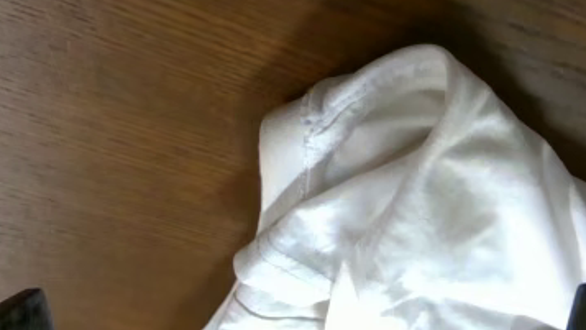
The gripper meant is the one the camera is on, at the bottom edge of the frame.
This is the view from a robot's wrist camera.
How far must I translate sideways so my jaws align with the white shirt at (421,255)? [cm]
=> Right: 3 cm.
The white shirt at (421,255) — how far ahead of the fingertips along the approach axis? [cm]
=> 7 cm.
